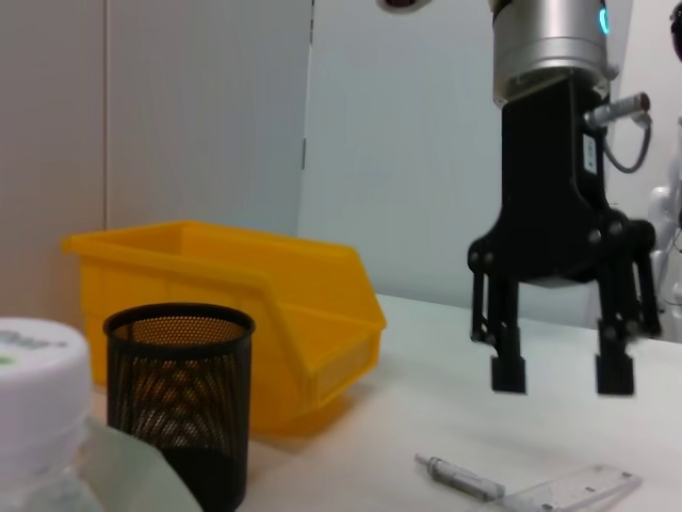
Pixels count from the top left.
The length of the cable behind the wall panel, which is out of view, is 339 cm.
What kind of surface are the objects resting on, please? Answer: A white, flat surface
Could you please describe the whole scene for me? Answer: A robot arm with a black two-fingered gripper hangs over a white surface on the right. On the left are a yellow open-fronted bin, a black mesh cup and, close to the camera, a container with a white lid. A couple of small, slim items lie beneath the gripper, with pale panels behind.
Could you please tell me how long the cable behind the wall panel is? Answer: The cable behind the wall panel is 339 cm long.
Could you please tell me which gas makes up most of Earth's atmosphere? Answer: Nitrogen
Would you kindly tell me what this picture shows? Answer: It shows a robotic gripper above a work surface with some containers and small items nearby.
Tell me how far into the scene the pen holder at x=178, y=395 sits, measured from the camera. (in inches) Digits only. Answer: 13.3
